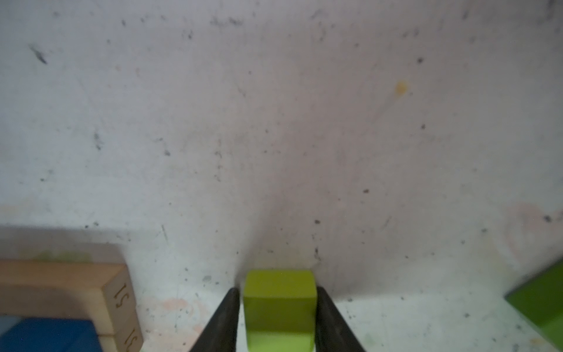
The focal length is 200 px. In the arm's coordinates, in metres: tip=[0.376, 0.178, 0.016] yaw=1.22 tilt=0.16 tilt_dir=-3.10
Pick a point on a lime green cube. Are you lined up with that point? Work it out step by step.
Lime green cube: pixel (278, 305)
Going straight down, the gripper lands at: (273, 300)
Offset right in the picture ≈ 0.003 m
Offset up in the picture ≈ 0.011 m (as if seen from straight overhead; perspective puts the point's pixel below the landing spot)
Picture right, in the arm's axes = (cos(yaw), sin(yaw)) = (cos(1.22), sin(1.22)) = (0.344, 0.939)
Picture up, in the arm's axes = (-sin(yaw), cos(yaw)) = (-0.939, 0.344)
Move = offset right × picture right + offset up × picture up = 0.003 × (0.344, 0.939) + 0.011 × (-0.939, 0.344) = (-0.009, 0.007) m
Target = tip + move = (0.376, 0.178) + (-0.009, 0.007) = (0.367, 0.185) m
Distance to move = √((-0.009)² + 0.007²) = 0.011 m
Lined up (within 0.02 m)? 0.011 < 0.02, so yes
